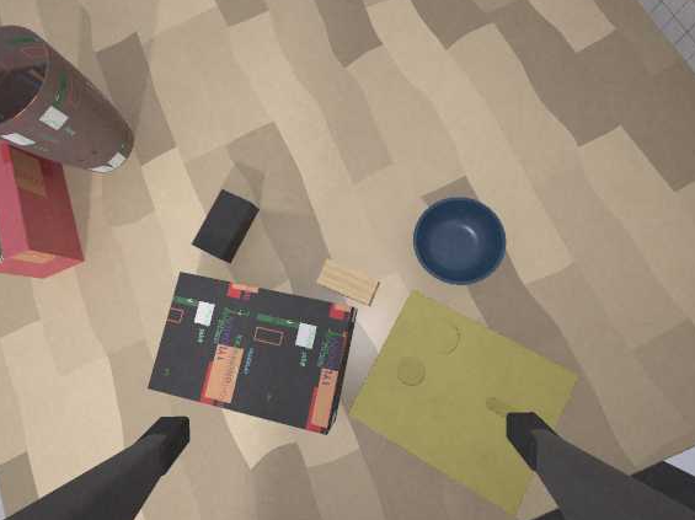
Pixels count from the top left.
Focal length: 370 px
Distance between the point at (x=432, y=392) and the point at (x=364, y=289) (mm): 106
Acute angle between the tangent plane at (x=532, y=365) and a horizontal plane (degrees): 0
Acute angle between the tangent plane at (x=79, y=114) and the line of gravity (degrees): 4
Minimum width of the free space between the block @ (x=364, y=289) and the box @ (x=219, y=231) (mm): 94
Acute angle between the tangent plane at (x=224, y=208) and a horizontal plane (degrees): 0
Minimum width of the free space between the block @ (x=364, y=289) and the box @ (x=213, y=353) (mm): 7
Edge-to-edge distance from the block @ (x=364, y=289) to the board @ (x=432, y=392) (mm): 27
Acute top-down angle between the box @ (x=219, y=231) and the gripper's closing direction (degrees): 63
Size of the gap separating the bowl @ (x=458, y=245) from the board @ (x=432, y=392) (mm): 19
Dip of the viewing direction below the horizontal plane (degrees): 78
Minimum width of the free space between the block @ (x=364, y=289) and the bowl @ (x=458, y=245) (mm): 39
